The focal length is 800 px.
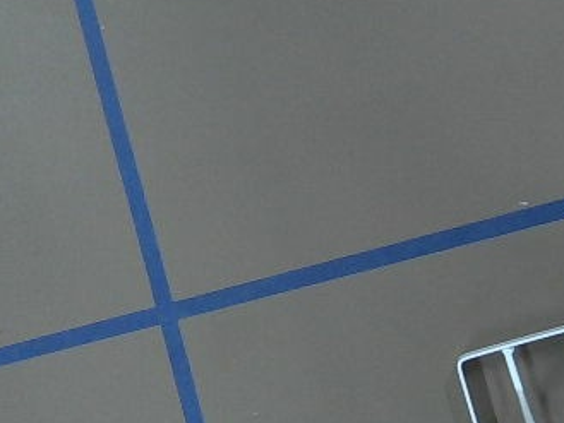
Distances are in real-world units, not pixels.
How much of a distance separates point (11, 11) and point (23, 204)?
0.107m

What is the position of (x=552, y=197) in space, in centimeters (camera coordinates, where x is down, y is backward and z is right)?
(-0.7, -39.1, 13.6)

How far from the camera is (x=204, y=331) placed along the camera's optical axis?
425 mm

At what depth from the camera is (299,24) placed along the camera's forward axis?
1.393 feet

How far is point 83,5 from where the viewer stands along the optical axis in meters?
0.451

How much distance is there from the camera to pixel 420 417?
1.305 ft

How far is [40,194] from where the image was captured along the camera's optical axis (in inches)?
17.69

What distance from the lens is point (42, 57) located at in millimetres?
454

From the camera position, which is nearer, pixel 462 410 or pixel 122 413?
pixel 462 410

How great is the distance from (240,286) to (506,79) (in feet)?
0.570

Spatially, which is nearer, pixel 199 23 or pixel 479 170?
pixel 479 170

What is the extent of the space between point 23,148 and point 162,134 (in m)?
0.080

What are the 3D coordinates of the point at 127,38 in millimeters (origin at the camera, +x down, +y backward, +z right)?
(-93, -444, -82)

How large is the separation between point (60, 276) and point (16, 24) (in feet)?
0.463

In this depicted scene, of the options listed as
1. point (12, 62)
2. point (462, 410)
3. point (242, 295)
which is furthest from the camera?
point (12, 62)

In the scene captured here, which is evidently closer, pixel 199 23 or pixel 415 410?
pixel 415 410

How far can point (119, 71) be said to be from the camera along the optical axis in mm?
444

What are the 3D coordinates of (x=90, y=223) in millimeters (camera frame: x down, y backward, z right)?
(7, -442, -104)

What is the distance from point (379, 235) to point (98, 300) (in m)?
0.157

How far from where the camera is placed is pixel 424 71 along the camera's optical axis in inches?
16.11

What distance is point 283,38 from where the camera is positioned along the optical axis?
42.6 cm

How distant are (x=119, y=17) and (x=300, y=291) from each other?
17.8 centimetres

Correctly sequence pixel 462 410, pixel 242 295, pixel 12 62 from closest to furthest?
pixel 462 410
pixel 242 295
pixel 12 62
